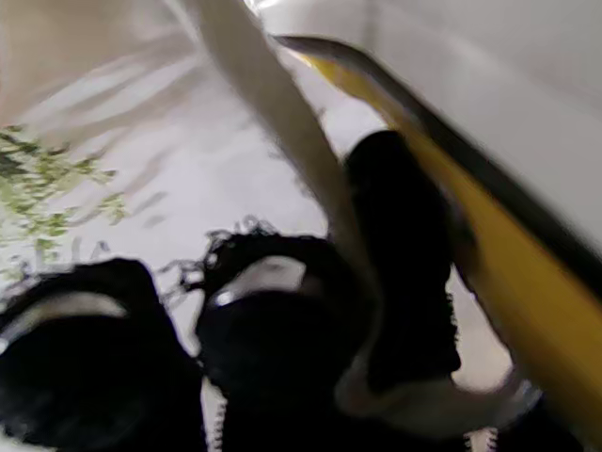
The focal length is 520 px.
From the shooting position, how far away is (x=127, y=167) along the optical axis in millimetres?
422

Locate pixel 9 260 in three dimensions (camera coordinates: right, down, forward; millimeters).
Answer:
(-215, 25, 401)

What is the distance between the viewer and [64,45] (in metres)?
0.390

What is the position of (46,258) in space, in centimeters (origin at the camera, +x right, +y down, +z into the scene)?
(-19.3, 2.5, 41.0)

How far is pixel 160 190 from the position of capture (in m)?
0.434

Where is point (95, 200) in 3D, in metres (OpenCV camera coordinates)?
(-0.159, -0.020, 0.417)

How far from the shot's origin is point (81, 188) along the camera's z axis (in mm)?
412

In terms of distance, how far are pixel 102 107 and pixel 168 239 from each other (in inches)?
4.57

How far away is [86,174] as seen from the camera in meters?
0.412

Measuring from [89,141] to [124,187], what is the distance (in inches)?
1.69

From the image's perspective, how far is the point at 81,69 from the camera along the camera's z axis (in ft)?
1.304

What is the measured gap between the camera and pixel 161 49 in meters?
0.414

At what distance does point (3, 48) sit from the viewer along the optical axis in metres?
0.375

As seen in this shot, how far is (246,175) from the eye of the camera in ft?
1.503
